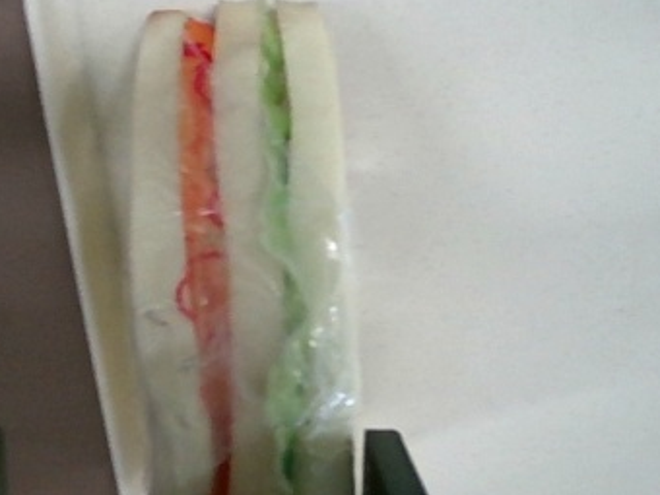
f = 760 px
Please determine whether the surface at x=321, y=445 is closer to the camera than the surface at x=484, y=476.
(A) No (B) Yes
B
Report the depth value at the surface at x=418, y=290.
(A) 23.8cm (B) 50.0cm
A
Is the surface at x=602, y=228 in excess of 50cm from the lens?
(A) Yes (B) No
B
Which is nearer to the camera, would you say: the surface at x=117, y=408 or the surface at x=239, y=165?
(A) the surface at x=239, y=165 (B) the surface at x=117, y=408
A
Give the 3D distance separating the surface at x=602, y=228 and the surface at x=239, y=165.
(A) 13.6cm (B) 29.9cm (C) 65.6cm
A
